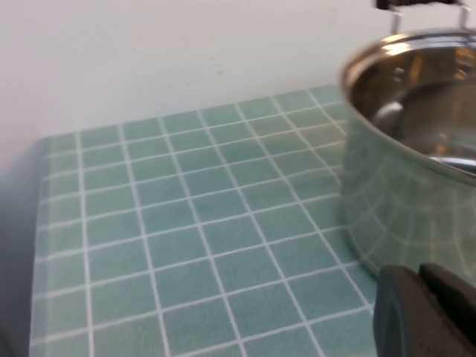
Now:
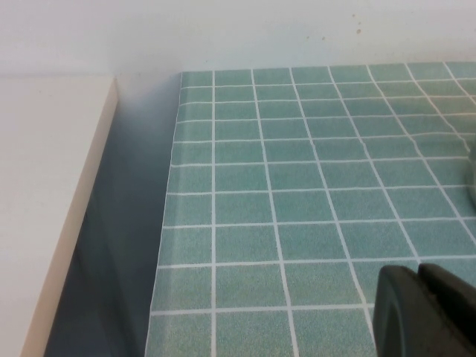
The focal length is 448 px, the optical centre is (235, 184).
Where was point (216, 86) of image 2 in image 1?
[82, 150]
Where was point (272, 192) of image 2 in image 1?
[154, 271]
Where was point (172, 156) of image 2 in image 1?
[38, 247]
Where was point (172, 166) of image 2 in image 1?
[37, 260]
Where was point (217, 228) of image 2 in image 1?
[95, 331]
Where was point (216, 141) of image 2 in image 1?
[87, 219]
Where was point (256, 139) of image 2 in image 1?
[132, 208]
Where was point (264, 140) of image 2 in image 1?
[140, 208]
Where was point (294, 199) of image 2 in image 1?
[178, 276]
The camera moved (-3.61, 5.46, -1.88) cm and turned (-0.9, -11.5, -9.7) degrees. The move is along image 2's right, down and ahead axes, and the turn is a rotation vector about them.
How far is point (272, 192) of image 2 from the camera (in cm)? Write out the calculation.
Same point in image 1: (154, 271)
Lens distortion: small
Without the rotation = (154, 271) rotated by (0.9, 11.5, 9.7) degrees = (232, 255)
Parallax in y = 255 - 192 = 63 px
Pixels from centre = 255 - 184 = 71 px
Depth = (focal length * move down - pixels from centre * move ahead) / parallax = (448 * 5.46 - 71 * (-1.88)) / 63 = (2446.08 - (-133.48)) / 63 = 2579.56 / 63 = 40.9 cm
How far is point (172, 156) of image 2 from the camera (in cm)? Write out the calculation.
Same point in image 1: (38, 247)
Lens distortion: small
Without the rotation = (38, 247) rotated by (0.9, 11.5, 9.7) degrees = (131, 211)
Parallax in y = 211 - 156 = 55 px
Pixels from centre = 211 - 184 = 27 px
Depth = (focal length * move down - pixels from centre * move ahead) / parallax = (448 * 5.46 - 27 * (-1.88)) / 55 = (2446.08 - (-50.76)) / 55 = 2496.84 / 55 = 45.4 cm
